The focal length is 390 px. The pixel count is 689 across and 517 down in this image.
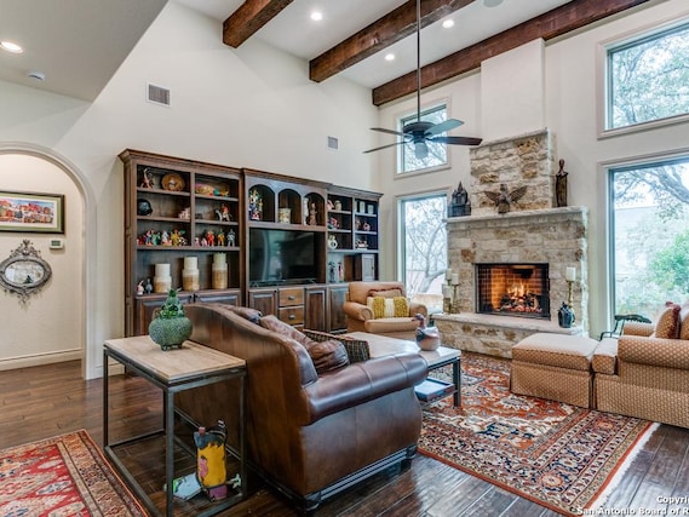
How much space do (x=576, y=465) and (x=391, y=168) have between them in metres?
6.21

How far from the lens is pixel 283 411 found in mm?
2010

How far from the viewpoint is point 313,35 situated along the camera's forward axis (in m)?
6.13

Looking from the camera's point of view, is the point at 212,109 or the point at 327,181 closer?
the point at 212,109

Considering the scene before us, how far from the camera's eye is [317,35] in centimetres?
613

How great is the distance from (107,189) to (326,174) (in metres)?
3.51

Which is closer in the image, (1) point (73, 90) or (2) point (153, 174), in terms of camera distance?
(1) point (73, 90)

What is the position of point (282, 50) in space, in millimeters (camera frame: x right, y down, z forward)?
(-1023, -3454, 6513)

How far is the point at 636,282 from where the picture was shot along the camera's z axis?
5.08 m

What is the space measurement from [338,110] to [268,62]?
156 centimetres

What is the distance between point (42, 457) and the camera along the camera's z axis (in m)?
2.66

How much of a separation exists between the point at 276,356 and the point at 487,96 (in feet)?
19.0

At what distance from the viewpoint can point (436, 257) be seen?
23.8 feet

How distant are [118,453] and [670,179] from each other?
6408 mm

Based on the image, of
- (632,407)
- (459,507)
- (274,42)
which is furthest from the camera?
(274,42)

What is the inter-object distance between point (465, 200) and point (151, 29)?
5.12 meters

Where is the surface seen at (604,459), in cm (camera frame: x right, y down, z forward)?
(171, 132, 257)

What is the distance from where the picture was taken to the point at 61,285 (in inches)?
209

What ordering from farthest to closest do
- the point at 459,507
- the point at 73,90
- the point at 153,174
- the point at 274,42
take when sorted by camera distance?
the point at 274,42, the point at 153,174, the point at 73,90, the point at 459,507

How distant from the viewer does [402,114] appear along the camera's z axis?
7.69 m

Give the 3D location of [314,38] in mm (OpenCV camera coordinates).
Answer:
(-477, -3480, 6200)

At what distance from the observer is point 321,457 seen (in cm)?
201
